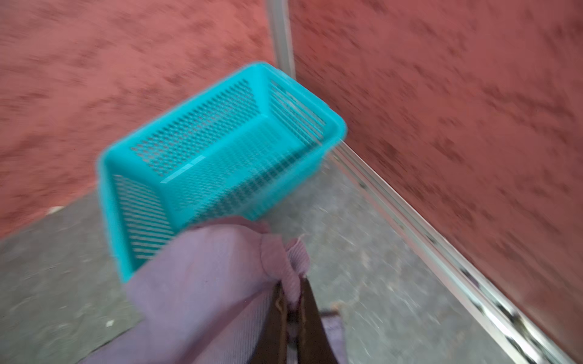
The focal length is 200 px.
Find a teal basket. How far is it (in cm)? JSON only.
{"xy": [219, 158], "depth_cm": 45.3}
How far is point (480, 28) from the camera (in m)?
0.18
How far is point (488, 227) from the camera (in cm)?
27.2
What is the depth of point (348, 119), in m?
0.43
